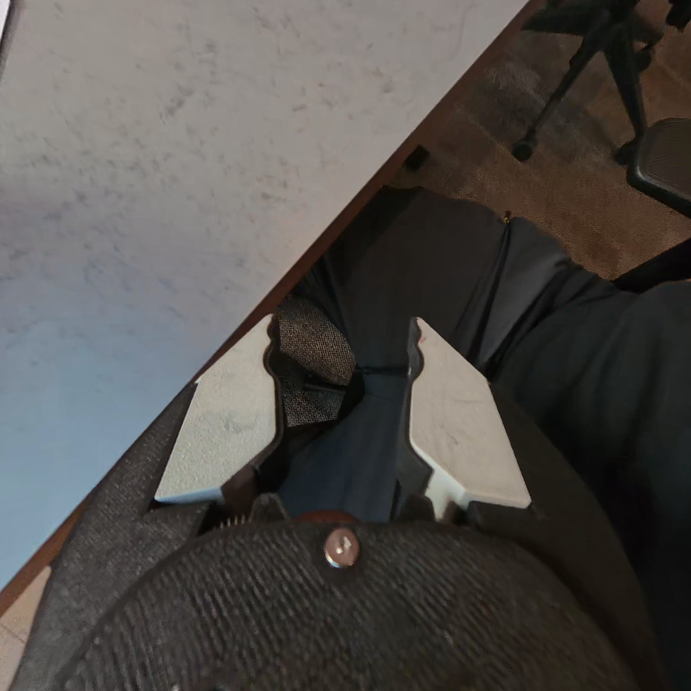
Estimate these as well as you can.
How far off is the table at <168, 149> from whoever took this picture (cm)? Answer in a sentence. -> The table at <168, 149> has a depth from the camera of 16.2 centimeters.
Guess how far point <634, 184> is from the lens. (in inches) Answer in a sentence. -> The estimated depth of point <634, 184> from the camera is 10.6 inches.
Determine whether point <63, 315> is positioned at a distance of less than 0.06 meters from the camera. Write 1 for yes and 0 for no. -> 0
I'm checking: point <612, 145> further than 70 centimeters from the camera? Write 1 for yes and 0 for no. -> 1
